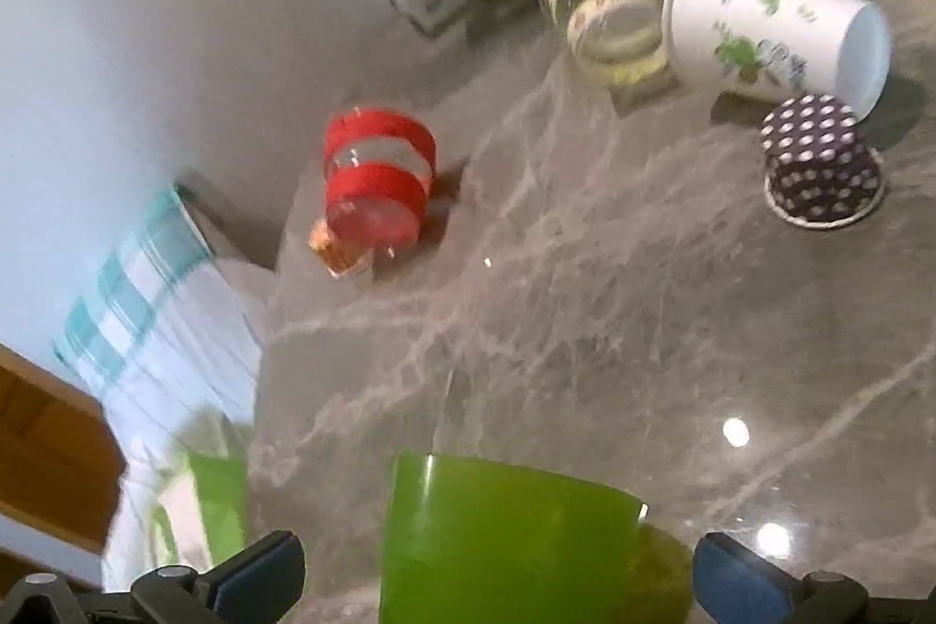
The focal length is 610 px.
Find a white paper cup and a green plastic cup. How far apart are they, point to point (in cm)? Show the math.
White paper cup: pixel (746, 27), depth ≈ 19.0 cm
Green plastic cup: pixel (504, 565), depth ≈ 12.4 cm
Gap across the image ≈ 19.9 cm
Depth gap = 19.0 - 12.4 = 6.6 cm
Straight-line distance = √(gap across the image² + depth gap²) = √(19.9² + 6.6²) = 21.0 cm
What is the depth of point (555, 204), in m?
0.289
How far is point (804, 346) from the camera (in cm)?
18.1
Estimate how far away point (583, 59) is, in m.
0.285
